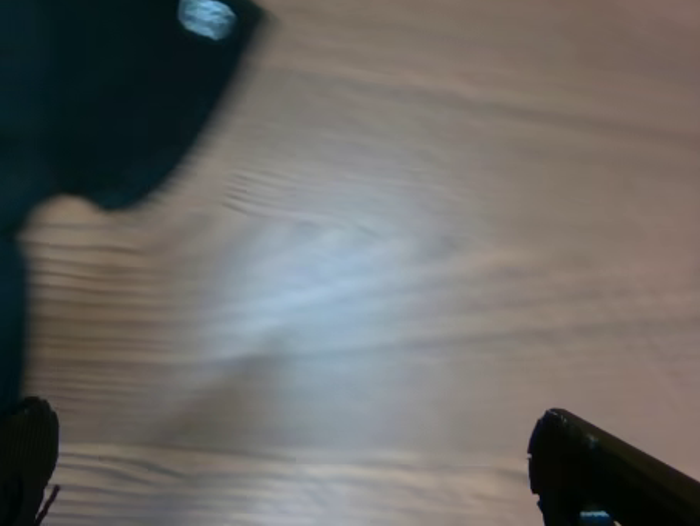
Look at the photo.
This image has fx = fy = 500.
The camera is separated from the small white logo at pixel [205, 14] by 271 mm.
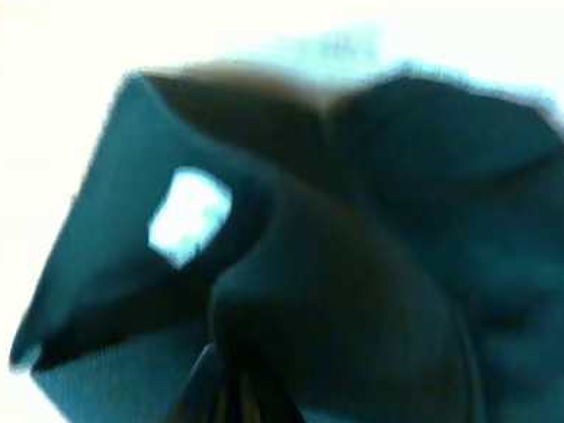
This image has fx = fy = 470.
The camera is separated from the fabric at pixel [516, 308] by 172 mm.
